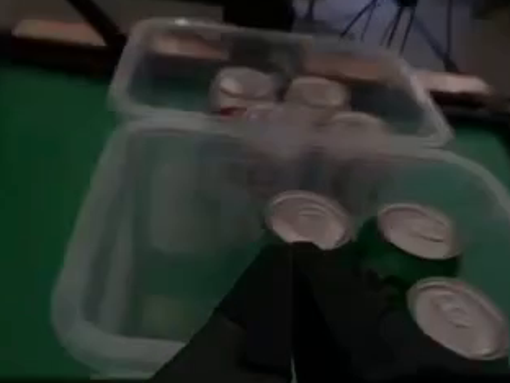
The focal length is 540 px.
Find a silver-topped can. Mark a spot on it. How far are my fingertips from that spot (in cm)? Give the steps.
Where the fingertips would meet: at (276, 263), depth ≈ 10.9 cm
Silver-topped can: at (306, 218), depth ≈ 33.0 cm
Ahead = object depth − fingertip depth = 33.0 − 10.9 = 22.1 cm
Right of the fingertips ≈ 4.0 cm
Down from the fingertips ≈ 1.0 cm
Distance = √(ahead² + right² + down²) = √(22.1² + 4.0² + 1.0²) = 22.5 cm
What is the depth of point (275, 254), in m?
0.098
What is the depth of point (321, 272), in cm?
8.9
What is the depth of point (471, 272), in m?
0.329
